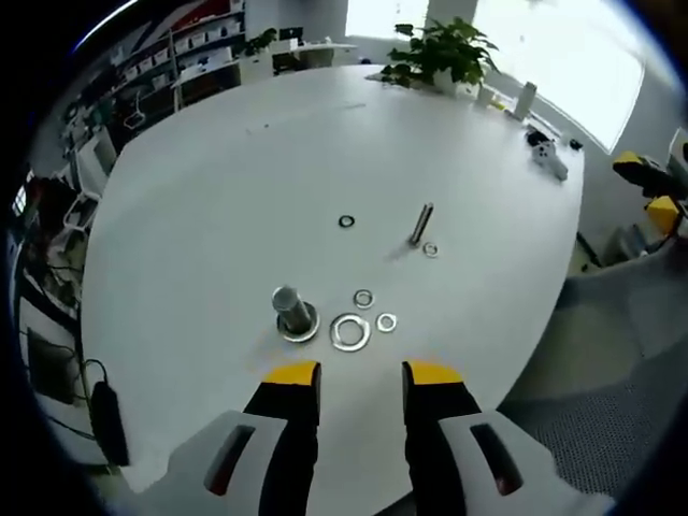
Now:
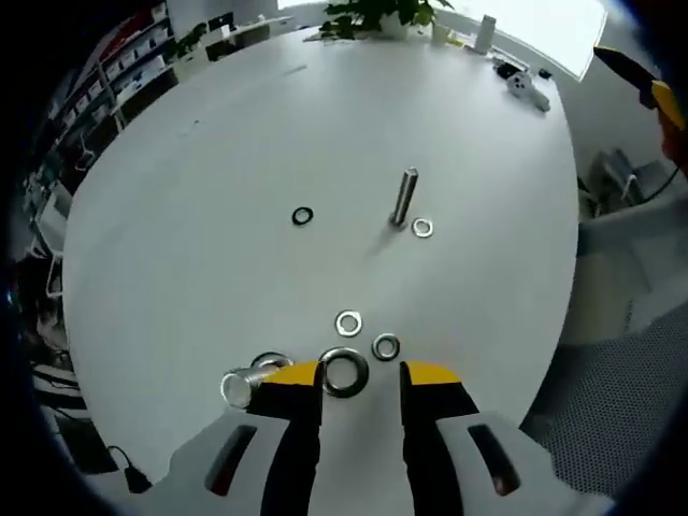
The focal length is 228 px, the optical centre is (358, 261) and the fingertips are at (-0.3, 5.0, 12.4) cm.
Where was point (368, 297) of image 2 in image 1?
[381, 287]
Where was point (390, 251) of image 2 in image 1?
[404, 261]
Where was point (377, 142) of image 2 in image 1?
[411, 181]
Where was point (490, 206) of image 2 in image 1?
[489, 246]
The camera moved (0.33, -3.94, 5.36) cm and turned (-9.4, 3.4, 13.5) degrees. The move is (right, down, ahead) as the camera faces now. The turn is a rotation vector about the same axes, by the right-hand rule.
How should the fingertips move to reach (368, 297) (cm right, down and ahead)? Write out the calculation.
Match in image 1: (381, 287)
Lens distortion: small
Without the rotation = (381, 287) rotated by (9.4, -3.4, -13.5) degrees = (368, 245)
Shift in y = 245 - 297 = -52 px
Pixels from centre = 245 - 261 = -16 px
Depth = (focal length * move down - pixels from centre * move ahead) / shift = (228 * (-3.94) - (-16) * 5.36) / (-52) = (-898.32 - (-85.76)) / (-52) = -812.56 / (-52) = 15.6 cm
Right of the camera = (x - centre x) * depth / focal length = (368 - 358) * 15.6 / 228 = 0.7 cm
Down from the camera = (y - centre y) * depth / focal length = (297 - 261) * 15.6 / 228 = 2.5 cm
From the fingertips = (right, down, depth) - fingertips = (0.7, 2.5, 15.6) - (-0.3, 5.0, 12.4) = (1.0, -2.5, 3.2) cm
Between the fingers? no
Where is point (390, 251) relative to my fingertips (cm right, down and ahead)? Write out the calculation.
Match in image 1: (404, 261)
Lens distortion: small
Without the rotation = (404, 261) rotated by (9.4, -3.4, -13.5) degrees = (385, 214)
Shift in y = 214 - 251 = -37 px
Pixels from centre = 214 - 261 = -47 px
Depth = (focal length * move down - pixels from centre * move ahead) / shift = (228 * (-3.94) - (-47) * 5.36) / (-37) = (-898.32 - (-251.92)) / (-37) = -646.4 / (-37) = 17.5 cm
Right of the camera = (x - centre x) * depth / focal length = (390 - 358) * 17.5 / 228 = 2.5 cm
Down from the camera = (y - centre y) * depth / focal length = (251 - 261) * 17.5 / 228 = -0.8 cm
From the fingertips = (right, down, depth) - fingertips = (2.5, -0.8, 17.5) - (-0.3, 5.0, 12.4) = (2.8, -5.8, 5.1) cm
Between the fingers? no
